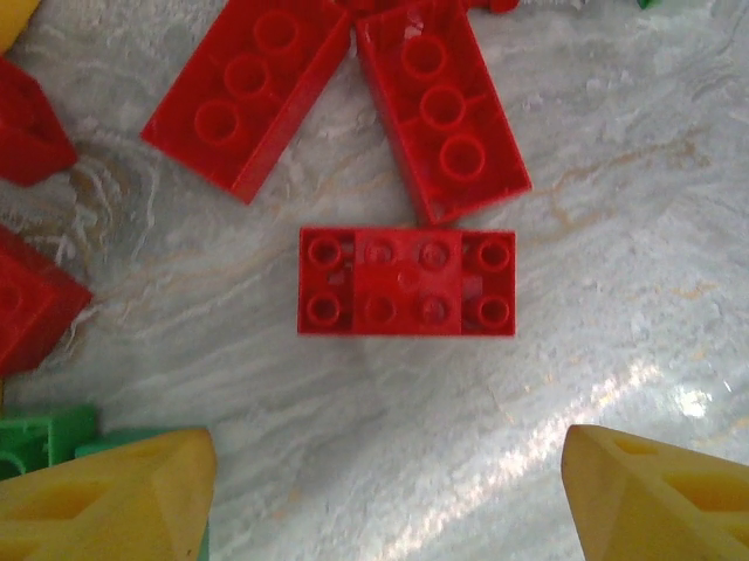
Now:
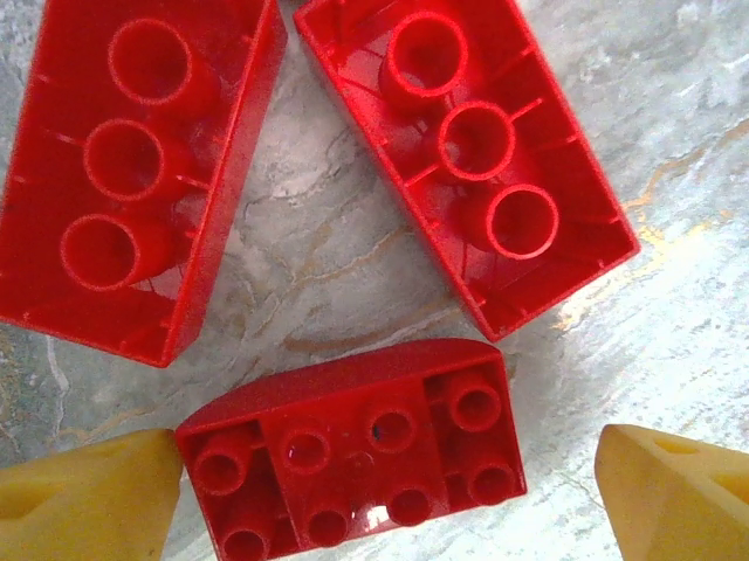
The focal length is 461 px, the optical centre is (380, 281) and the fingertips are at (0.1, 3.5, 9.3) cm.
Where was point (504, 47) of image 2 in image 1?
[469, 65]
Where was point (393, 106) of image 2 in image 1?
[401, 85]
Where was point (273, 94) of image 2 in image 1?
[333, 77]
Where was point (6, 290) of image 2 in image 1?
[158, 128]
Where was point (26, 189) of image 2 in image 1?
[187, 81]
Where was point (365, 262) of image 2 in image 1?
[365, 188]
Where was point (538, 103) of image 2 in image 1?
[483, 97]
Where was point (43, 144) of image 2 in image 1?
[204, 61]
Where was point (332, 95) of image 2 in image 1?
[368, 76]
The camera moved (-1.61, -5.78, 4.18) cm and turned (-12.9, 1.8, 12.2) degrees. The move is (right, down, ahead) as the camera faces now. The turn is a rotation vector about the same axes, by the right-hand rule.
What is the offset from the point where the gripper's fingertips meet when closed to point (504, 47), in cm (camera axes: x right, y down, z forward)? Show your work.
In image 1: (469, 65)
Lens distortion: small
Corrected for the turn = (469, 65) rotated by (12.9, -1.8, -12.2) degrees = (400, -93)
Shift in y = -93 - 47 = -140 px
Pixels from centre = -93 - 281 = -374 px
Depth = (focal length * move down - pixels from centre * move ahead) / shift = (461 * (-5.78) - (-374) * 4.18) / (-140) = (-2664.58 - (-1563.32)) / (-140) = -1101.26 / (-140) = 7.9 cm
Right of the camera = (x - centre x) * depth / focal length = (504 - 380) * 7.9 / 461 = 2.1 cm
Down from the camera = (y - centre y) * depth / focal length = (47 - 281) * 7.9 / 461 = -4.0 cm
Offset = (right, down, depth) - fingertips = (2.1, -4.0, 7.9) - (0.1, 3.5, 9.3) = (2.0, -7.5, -1.4) cm
Between the fingers? no
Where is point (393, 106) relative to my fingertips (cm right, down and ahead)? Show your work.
In image 1: (401, 85)
Lens distortion: small
Corrected for the turn = (401, 85) rotated by (12.9, -1.8, -12.2) degrees = (329, -51)
Shift in y = -51 - 106 = -157 px
Pixels from centre = -51 - 281 = -332 px
Depth = (focal length * move down - pixels from centre * move ahead) / shift = (461 * (-5.78) - (-332) * 4.18) / (-157) = (-2664.58 - (-1387.76)) / (-157) = -1276.82 / (-157) = 8.1 cm
Right of the camera = (x - centre x) * depth / focal length = (393 - 380) * 8.1 / 461 = 0.2 cm
Down from the camera = (y - centre y) * depth / focal length = (106 - 281) * 8.1 / 461 = -3.1 cm
Offset = (right, down, depth) - fingertips = (0.2, -3.1, 8.1) - (0.1, 3.5, 9.3) = (0.1, -6.6, -1.2) cm
Between the fingers? no
